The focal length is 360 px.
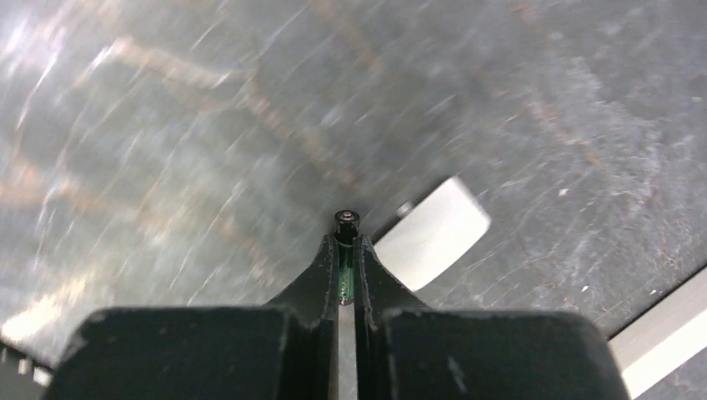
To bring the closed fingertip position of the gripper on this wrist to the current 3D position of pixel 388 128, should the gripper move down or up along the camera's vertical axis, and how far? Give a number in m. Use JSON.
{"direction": "up", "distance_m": 0.045}

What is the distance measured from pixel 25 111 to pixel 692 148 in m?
0.283

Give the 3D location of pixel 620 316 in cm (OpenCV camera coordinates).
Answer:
(17.1, 7.3, 22.7)

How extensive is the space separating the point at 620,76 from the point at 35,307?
0.254m

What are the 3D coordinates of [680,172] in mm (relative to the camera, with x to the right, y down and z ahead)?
(173, -15, 187)

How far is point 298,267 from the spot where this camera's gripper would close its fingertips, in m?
0.025

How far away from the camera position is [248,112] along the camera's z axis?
0.125 meters

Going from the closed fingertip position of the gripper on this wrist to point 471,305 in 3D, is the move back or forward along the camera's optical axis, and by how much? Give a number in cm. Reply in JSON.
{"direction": "forward", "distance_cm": 4.0}

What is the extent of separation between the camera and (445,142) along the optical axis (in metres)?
0.148

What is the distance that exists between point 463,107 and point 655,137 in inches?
4.24

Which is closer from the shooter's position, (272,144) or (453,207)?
(272,144)

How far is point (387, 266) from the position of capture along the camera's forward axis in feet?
0.526

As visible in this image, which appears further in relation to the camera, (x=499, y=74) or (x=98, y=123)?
(x=499, y=74)

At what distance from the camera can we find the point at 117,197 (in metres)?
0.125

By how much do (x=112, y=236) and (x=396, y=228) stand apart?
4.30 inches

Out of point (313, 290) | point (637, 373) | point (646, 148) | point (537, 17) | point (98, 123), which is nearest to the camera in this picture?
point (313, 290)

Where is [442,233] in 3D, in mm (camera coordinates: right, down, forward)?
(40, 14, 159)

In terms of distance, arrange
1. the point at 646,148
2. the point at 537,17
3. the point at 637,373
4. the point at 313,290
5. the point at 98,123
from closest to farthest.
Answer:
the point at 313,290
the point at 98,123
the point at 537,17
the point at 646,148
the point at 637,373

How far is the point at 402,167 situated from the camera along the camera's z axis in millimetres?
147

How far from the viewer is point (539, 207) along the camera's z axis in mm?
174

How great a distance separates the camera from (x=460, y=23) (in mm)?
130

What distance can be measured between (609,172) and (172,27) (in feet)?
0.647

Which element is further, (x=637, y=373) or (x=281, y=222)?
(x=637, y=373)

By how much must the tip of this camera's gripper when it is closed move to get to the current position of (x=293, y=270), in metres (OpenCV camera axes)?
(-0.024, 0.013, 0.005)

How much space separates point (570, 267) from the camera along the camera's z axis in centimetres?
19.7

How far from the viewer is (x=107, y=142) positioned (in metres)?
0.118

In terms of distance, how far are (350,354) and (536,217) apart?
0.115 m
